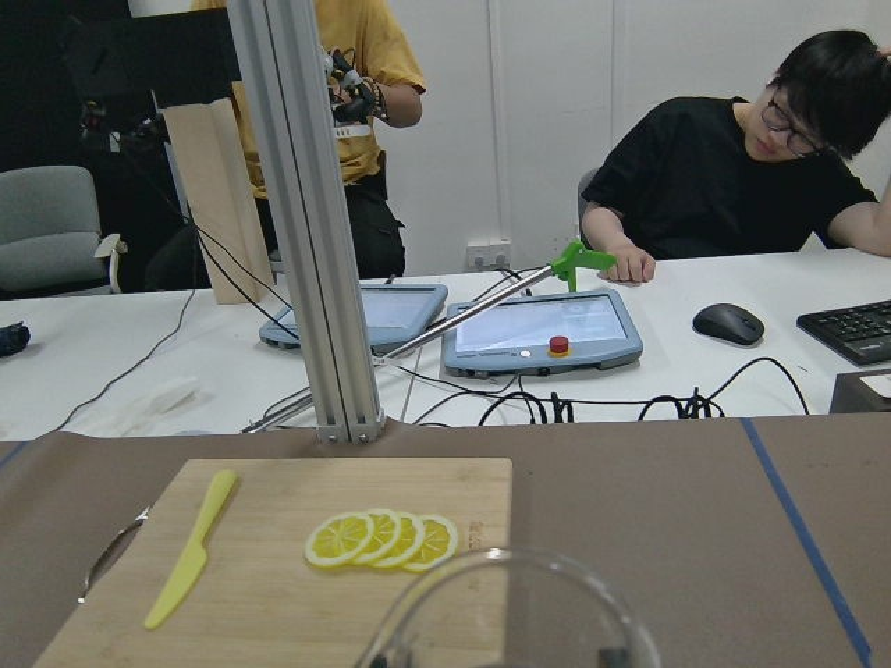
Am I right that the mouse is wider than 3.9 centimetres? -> Yes.
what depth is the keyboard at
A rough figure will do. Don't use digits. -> Ninety-three centimetres.
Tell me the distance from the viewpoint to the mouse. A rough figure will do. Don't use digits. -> Ninety-eight centimetres.
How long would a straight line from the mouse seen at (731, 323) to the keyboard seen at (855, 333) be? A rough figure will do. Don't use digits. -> Seventeen centimetres.
